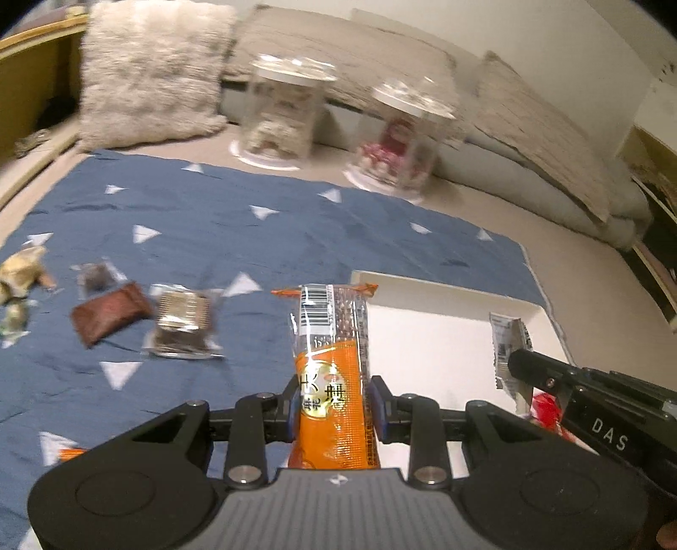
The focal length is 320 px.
Between the brown packet at (110, 313) and the white box at (444, 291), the more distant from the lens is the white box.
The estimated depth of the blue triangle-print blanket at (211, 220) from the camera is 43.4 centimetres.
The camera's distance to the small dark candy at (95, 277) comes out to 29.1 centimetres.
The direct distance between the small dark candy at (95, 277) and the brown packet at (110, 313) works out to 6.1 centimetres.
Of the spot at (179, 286) and the spot at (152, 158), the camera is farther from the spot at (152, 158).
The estimated depth of the spot at (425, 441) from the camera is 7.5 centimetres.
